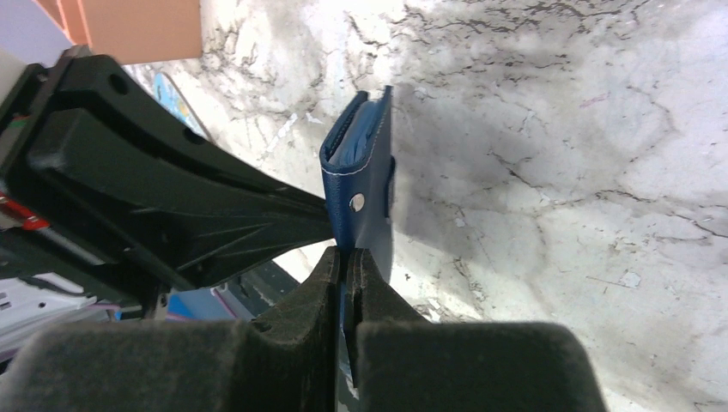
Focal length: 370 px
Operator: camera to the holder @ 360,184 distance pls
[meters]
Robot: 0.132 m
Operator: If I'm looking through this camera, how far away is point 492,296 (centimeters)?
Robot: 21.2 cm
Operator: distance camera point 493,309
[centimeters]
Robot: 21.5 cm
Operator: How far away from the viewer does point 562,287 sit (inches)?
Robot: 7.1 in
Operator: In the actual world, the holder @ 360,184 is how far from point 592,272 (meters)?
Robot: 0.116 m
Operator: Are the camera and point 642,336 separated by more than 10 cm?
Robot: yep
